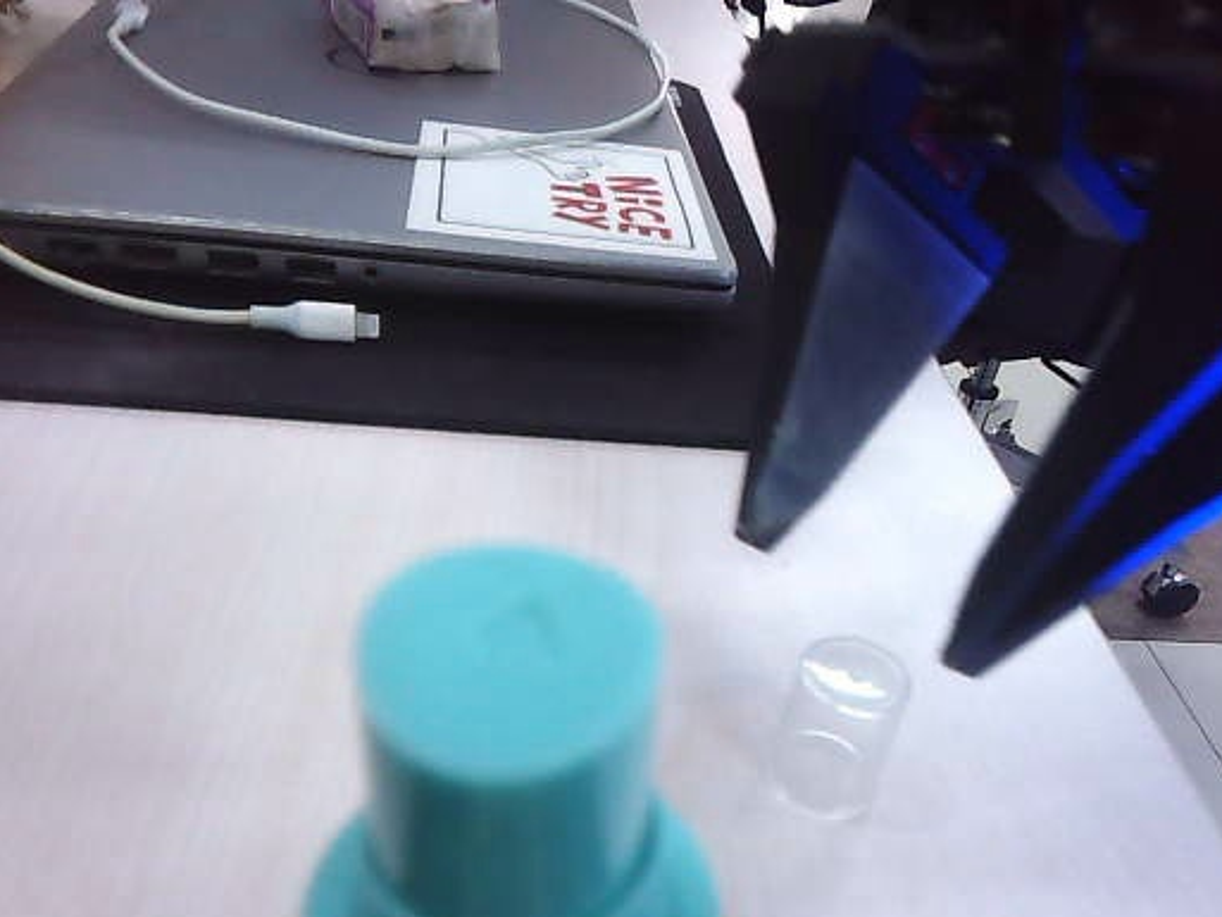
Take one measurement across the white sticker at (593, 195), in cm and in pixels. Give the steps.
Physical span ≈ 8.7 cm
Edges: (416, 177), (698, 206)
Span in the image = √((698 - 416)² + (206 - 177)²) = 283 px
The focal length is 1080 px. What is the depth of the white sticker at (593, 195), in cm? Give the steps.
Depth = focal length × physical span / span in the image = 1080 × 8.7 / 283 = 33.2 cm
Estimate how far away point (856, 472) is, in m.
0.278
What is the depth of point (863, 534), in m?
0.258
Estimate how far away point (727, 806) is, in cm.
18.9
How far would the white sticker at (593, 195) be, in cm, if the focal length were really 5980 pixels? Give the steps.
Depth = focal length × physical span / span in the image = 5980 × 8.7 / 283 = 183.8 cm
